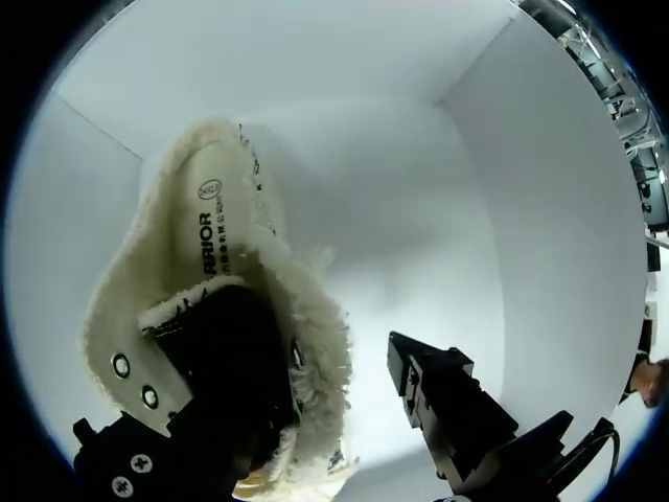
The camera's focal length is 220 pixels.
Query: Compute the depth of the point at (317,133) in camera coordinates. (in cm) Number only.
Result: 14.4
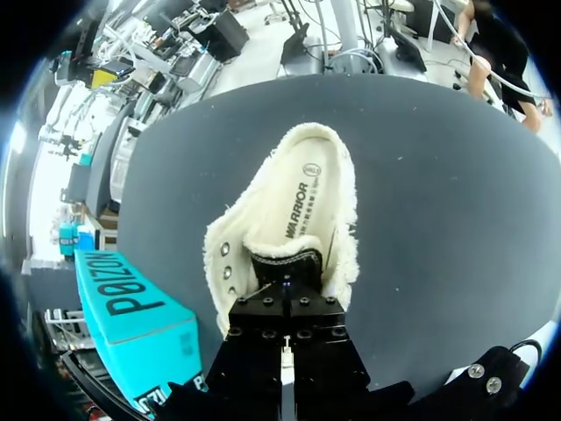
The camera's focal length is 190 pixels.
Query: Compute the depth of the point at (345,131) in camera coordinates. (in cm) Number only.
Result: 18.4
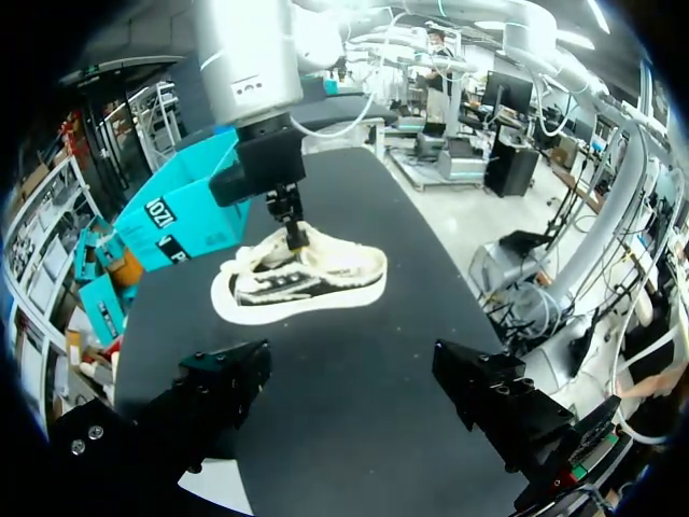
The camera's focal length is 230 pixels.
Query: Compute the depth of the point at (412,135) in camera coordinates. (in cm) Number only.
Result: 275.8
